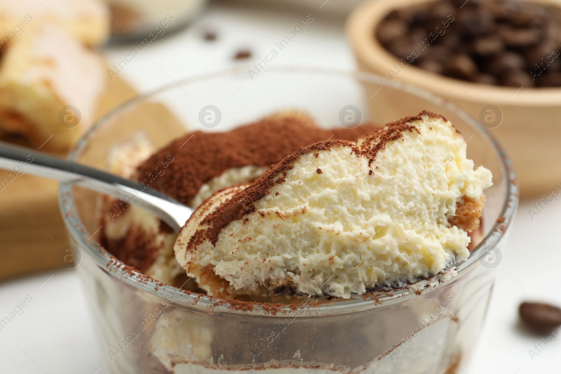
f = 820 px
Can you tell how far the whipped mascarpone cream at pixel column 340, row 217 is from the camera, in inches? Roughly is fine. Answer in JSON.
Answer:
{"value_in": 6}
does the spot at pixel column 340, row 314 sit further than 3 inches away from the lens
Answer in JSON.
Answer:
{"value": true}
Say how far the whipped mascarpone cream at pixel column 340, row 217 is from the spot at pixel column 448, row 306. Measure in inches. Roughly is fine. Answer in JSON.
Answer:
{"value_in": 1}
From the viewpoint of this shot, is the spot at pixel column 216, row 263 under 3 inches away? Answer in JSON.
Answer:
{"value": false}
